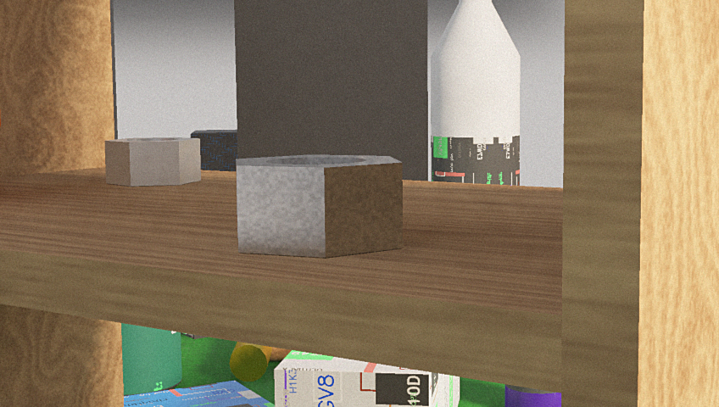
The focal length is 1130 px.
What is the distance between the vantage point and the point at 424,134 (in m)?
3.236

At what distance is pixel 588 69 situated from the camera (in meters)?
0.182

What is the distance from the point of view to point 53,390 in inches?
20.18

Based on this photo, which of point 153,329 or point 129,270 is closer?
point 129,270

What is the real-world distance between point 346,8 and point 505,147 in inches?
84.94

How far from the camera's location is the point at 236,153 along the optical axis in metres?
3.879

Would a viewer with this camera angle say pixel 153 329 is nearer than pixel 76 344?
No

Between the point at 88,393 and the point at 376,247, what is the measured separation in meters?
0.311

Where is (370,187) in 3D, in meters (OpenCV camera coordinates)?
(0.002, -0.004, 0.257)

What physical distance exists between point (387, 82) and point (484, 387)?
2.483 m

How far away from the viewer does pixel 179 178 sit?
43.2cm

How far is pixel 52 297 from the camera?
262mm

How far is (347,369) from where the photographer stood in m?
0.544

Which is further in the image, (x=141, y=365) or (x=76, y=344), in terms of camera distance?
(x=141, y=365)

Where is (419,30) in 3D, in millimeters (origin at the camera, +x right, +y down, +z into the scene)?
(170, -491, 3202)

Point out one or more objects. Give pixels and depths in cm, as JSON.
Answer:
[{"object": "nut", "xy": [319, 205], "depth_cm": 25.1}]

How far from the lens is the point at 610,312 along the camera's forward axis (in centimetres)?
18.4

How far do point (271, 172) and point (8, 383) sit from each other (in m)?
0.285
